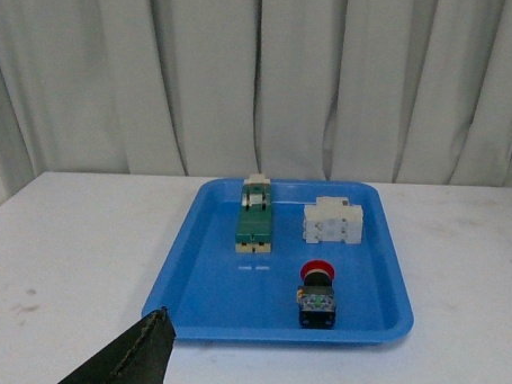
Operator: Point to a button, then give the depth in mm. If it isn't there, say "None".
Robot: [317, 295], 454 millimeters
